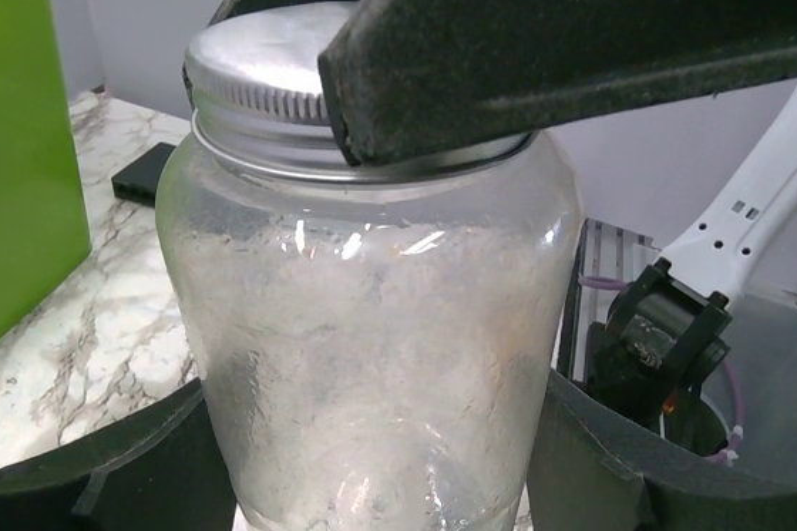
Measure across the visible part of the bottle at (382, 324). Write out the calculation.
Physical span ≈ 6.3 cm
Opposite edges: (172, 281), (550, 359)
Span in pixels = sqrt((550 - 172)^2 + (359 - 281)^2) = 386 px
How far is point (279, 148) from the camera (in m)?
0.068
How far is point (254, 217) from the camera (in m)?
0.072
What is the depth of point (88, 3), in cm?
76.8
